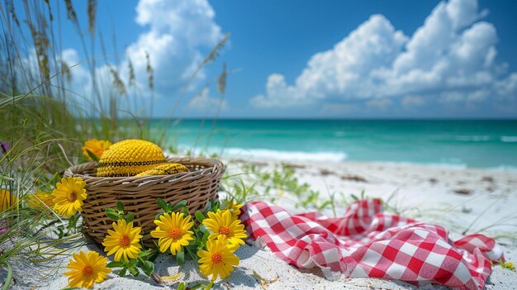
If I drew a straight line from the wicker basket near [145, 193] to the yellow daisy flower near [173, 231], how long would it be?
9.8 cm
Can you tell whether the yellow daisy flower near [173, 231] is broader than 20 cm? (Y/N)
N
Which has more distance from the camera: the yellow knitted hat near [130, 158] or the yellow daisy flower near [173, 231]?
the yellow knitted hat
